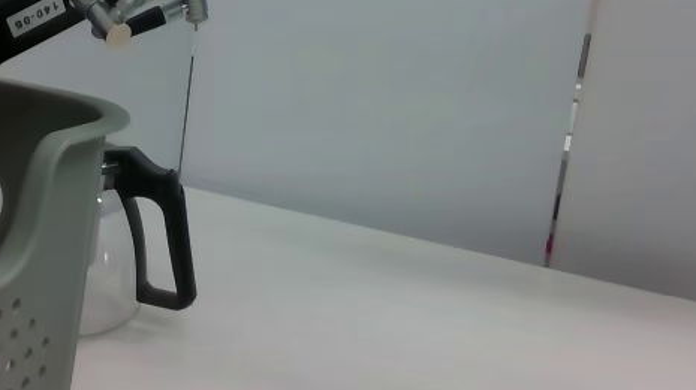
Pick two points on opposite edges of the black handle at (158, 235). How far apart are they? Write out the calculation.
Real size ≈ 11.0 cm
Opposite edges: (139, 151), (175, 310)
Size in pixels = √((175 - 139)² + (310 - 151)²) = 163 px
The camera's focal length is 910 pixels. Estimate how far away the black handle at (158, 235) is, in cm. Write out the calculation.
Distance from the camera = focal length × real size / size in pixels = 910 × 11.0 / 163 = 61.4 cm
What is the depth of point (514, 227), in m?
0.919
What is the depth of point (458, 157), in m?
0.925
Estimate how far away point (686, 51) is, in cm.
85.9
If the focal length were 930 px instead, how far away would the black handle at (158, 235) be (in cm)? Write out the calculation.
Distance from the camera = focal length × real size / size in pixels = 930 × 11.0 / 163 = 62.8 cm
